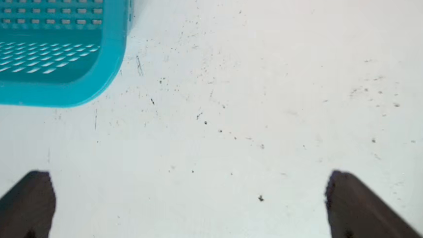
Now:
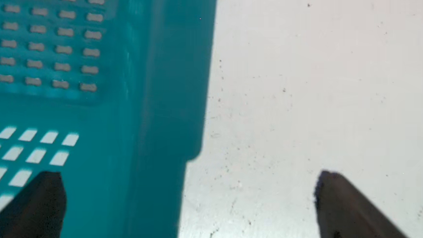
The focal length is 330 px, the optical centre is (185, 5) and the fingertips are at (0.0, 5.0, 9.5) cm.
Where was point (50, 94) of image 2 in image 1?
[91, 28]
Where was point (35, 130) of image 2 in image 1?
[79, 44]
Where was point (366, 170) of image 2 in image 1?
[305, 64]
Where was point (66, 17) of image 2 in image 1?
out of view
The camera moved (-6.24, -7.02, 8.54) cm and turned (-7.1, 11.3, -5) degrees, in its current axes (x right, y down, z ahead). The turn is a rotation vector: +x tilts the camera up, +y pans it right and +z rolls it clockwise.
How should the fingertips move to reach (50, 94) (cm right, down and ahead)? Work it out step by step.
Match in image 1: (91, 28)
Lens distortion: small
Corrected for the turn = (91, 28) rotated by (7.1, -11.3, 5) degrees = (15, -25)
Shift in y = -25 − 94 = -119 px
Pixels from centre = -25 − 5 = -30 px
Depth = (focal length × move down − pixels from centre × move ahead) / shift = (330 × (-7.02) − (-30) × 8.54) / (-119) = (-2316.6 − (-256.2)) / (-119) = -2060.4 / (-119) = 17.3 cm
Right of the camera ≈ -7.1 cm
Down from the camera ≈ 4.4 cm
Offset = (right, down, depth) − fingertips = (-7.1, 4.4, 17.3) − (0.0, 5.0, 9.5) = (-7.1, -0.6, 7.8) cm
If I closed now, would that point be between the fingertips? no
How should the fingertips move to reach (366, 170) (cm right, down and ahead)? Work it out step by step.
Match in image 1: (305, 64)
Lens distortion: small
Corrected for the turn = (305, 64) rotated by (7.1, -11.3, 5) degrees = (231, 27)
Shift in y = 27 − 170 = -143 px
Pixels from centre = 27 − 5 = 22 px
Depth = (focal length × move down − pixels from centre × move ahead) / shift = (330 × (-7.02) − 22 × 8.54) / (-143) = (-2316.6 − 187.88) / (-143) = -2504.48 / (-143) = 17.5 cm
Right of the camera ≈ 9.6 cm
Down from the camera ≈ 8.2 cm
Offset = (right, down, depth) − fingertips = (9.6, 8.2, 17.5) − (0.0, 5.0, 9.5) = (9.6, 3.2, 8.0) cm
If I closed now, would that point be between the fingertips? no
